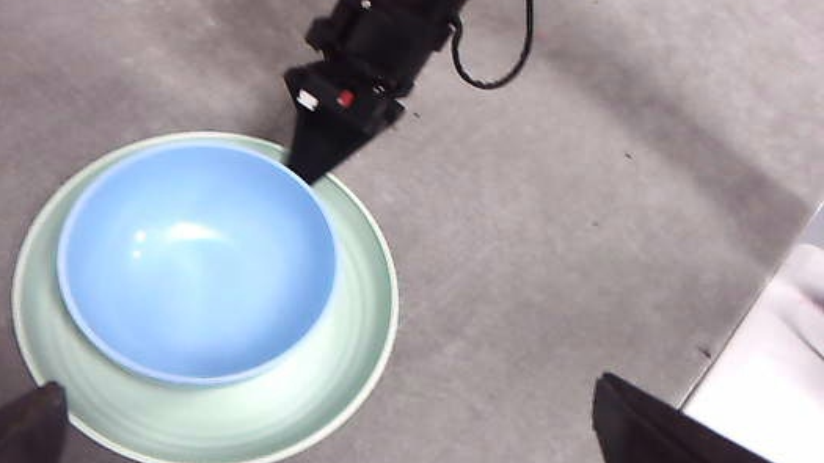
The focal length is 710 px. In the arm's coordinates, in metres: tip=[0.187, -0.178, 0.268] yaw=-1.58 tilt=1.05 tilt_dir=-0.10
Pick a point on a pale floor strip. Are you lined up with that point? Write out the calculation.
Pale floor strip: at (777, 366)
Going straight down, the gripper lands: below the image
Offset right in the image ≈ 0.320 m
Offset up in the image ≈ 0.162 m
Image right, in the arm's axes = (cos(yaw), sin(yaw)) = (cos(-1.58), sin(-1.58)) = (-0.009, -1.000)
Image up, in the arm's axes = (-sin(yaw), cos(yaw)) = (1.000, -0.009)
Move = offset right × image right + offset up × image up = 0.320 × (-0.009, -1.000) + 0.162 × (1.000, -0.009) = (0.159, -0.321) m
Goal = tip + move = (0.187, -0.178) + (0.159, -0.321) = (0.346, -0.499) m
Length of the move = √(0.159² + (-0.321)²) = 0.358 m
Lined up (within 0.02 m)? 0.358 ≥ 0.02, so no
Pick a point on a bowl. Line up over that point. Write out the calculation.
Bowl: at (196, 261)
Going straight down, the gripper lands: below the image
Offset right in the image ≈ -0.048 m
Offset up in the image ≈ 0.195 m
Image right, in the arm's axes = (cos(yaw), sin(yaw)) = (cos(-1.58), sin(-1.58)) = (-0.009, -1.000)
Image up, in the arm's axes = (-sin(yaw), cos(yaw)) = (1.000, -0.009)
Move = offset right × image right + offset up × image up = -0.048 × (-0.009, -1.000) + 0.195 × (1.000, -0.009) = (0.195, 0.046) m
Goal = tip + move = (0.187, -0.178) + (0.195, 0.046) = (0.382, -0.132) m
Length of the move = √(0.195² + 0.046²) = 0.200 m
Already lined up (within 0.02 m)? 0.200 ≥ 0.02, so no
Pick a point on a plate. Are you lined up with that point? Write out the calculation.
Plate: at (361, 320)
Going straight down, the gripper lands: below the image
Offset right in the image ≈ 0.047 m
Offset up in the image ≈ 0.152 m
Image right, in the arm's axes = (cos(yaw), sin(yaw)) = (cos(-1.58), sin(-1.58)) = (-0.009, -1.000)
Image up, in the arm's axes = (-sin(yaw), cos(yaw)) = (1.000, -0.009)
Move = offset right × image right + offset up × image up = 0.047 × (-0.009, -1.000) + 0.152 × (1.000, -0.009) = (0.152, -0.048) m
Goal = tip + move = (0.187, -0.178) + (0.152, -0.048) = (0.339, -0.226) m
Length of the move = √(0.152² + (-0.048)²) = 0.159 m
Lined up (within 0.02 m)? 0.159 ≥ 0.02, so no
